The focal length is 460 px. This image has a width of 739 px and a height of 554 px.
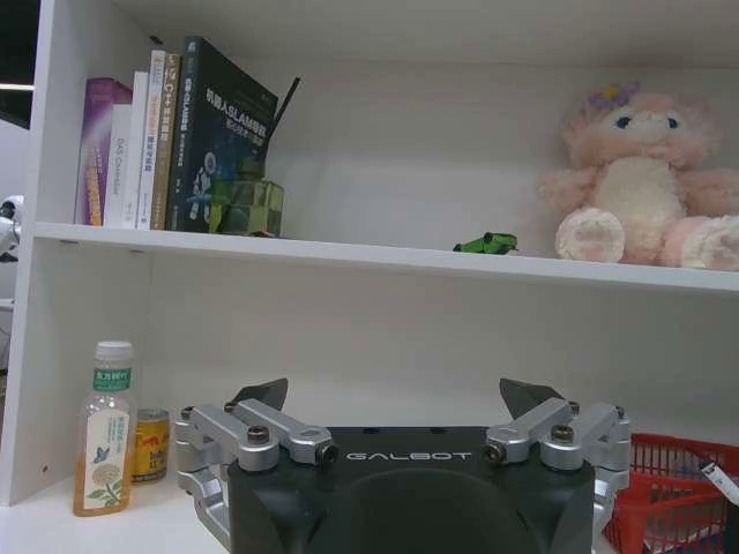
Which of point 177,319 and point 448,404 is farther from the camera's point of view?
point 177,319

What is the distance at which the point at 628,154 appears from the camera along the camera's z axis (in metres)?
0.580

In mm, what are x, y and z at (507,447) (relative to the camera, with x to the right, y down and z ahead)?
(40, 48, 132)

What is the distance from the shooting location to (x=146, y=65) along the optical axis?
28.34 inches

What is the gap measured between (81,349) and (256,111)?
0.436m

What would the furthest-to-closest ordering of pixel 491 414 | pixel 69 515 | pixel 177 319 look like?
pixel 177 319 > pixel 491 414 > pixel 69 515

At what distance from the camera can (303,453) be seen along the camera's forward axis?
130 millimetres

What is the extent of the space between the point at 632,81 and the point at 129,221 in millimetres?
751

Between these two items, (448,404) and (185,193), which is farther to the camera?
(448,404)

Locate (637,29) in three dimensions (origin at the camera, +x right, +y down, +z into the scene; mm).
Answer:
(352, -335, 591)

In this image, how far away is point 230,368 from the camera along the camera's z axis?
0.758 m

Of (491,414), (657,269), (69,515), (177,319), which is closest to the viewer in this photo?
(657,269)

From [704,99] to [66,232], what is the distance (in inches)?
33.03

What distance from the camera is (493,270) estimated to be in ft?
1.548

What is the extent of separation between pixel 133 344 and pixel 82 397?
124mm

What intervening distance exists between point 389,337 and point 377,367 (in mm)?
53

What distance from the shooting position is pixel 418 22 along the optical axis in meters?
0.617

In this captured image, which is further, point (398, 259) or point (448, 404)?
point (448, 404)

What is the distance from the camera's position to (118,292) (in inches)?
27.59

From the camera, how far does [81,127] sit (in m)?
0.602

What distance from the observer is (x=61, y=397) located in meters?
0.607

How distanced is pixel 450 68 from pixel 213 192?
0.418m

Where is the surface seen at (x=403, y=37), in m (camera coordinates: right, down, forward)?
(0.048, -0.360, 0.659)
